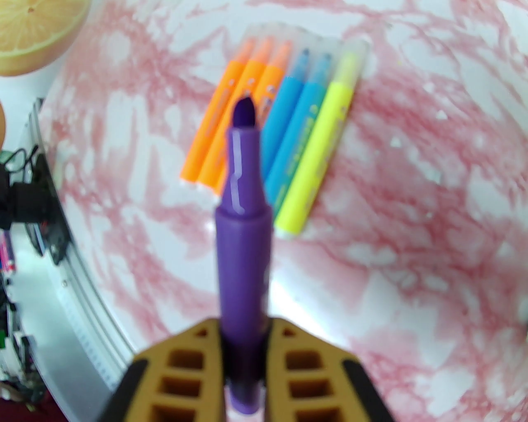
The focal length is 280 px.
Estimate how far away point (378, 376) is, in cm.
13.1
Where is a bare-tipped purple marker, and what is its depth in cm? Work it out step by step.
Location: (243, 247)
Endpoints: (216, 256), (270, 253)
Span in the image = √((270 - 216)² + (256 - 253)²) = 54 px
Physical span ≈ 1.3 cm
Distance = focal length × physical span / span in the image = 280 × 1.3 / 54 = 6.7 cm
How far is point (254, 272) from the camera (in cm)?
6.7
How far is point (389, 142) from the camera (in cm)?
14.1
